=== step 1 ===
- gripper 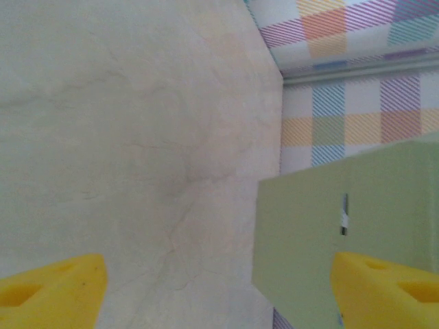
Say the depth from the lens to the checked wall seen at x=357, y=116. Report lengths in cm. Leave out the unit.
73.8
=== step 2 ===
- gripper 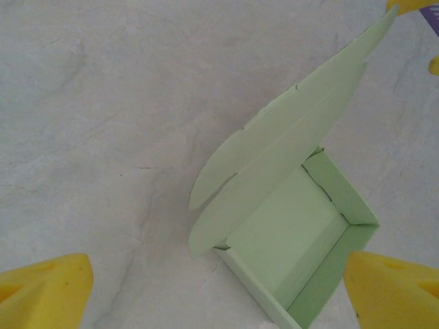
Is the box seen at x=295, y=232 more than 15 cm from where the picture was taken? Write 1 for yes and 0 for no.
1
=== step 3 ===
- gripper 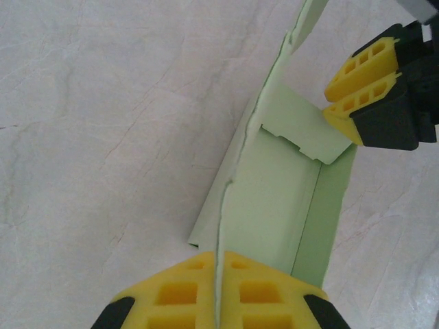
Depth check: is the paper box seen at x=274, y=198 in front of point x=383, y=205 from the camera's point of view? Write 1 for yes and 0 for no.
1
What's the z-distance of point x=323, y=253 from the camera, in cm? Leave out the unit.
22.7
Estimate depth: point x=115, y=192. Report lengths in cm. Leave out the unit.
20.7
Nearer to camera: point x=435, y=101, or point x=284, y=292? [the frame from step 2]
point x=284, y=292
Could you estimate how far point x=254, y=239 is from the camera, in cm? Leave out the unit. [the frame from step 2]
27.5
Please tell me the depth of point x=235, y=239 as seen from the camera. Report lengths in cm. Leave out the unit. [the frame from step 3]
22.9
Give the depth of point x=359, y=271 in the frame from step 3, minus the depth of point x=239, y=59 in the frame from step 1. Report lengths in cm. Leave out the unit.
-19.2
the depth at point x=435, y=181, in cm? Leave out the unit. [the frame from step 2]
39.6
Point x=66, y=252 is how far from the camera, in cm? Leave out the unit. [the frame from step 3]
18.8
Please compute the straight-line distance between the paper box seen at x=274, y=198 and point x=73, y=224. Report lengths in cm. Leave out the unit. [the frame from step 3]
16.6
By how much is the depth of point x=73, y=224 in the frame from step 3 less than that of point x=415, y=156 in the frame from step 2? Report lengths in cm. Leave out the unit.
20.1
